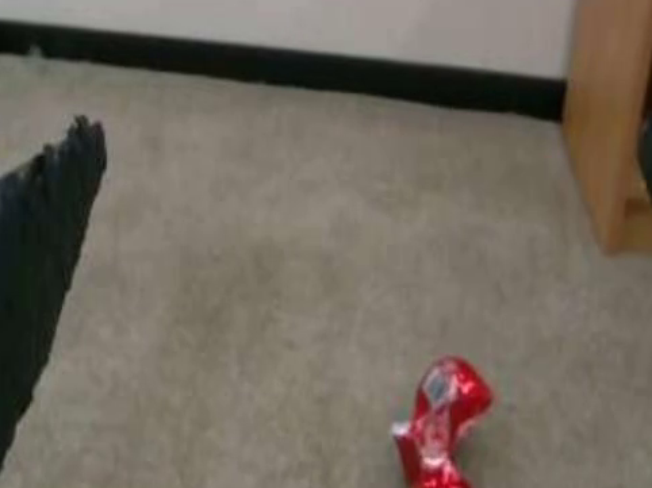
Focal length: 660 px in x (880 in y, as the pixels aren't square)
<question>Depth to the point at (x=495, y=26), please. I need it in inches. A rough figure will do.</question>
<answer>Roughly 40 in</answer>
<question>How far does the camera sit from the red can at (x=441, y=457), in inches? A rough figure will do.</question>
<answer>Roughly 19 in</answer>
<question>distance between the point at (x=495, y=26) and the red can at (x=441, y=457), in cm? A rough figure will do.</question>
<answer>Roughly 68 cm</answer>
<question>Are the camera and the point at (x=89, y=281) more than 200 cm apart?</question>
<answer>No</answer>
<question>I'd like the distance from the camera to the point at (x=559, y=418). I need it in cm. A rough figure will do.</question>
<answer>Roughly 60 cm</answer>
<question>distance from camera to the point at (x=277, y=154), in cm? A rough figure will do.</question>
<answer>Roughly 93 cm</answer>
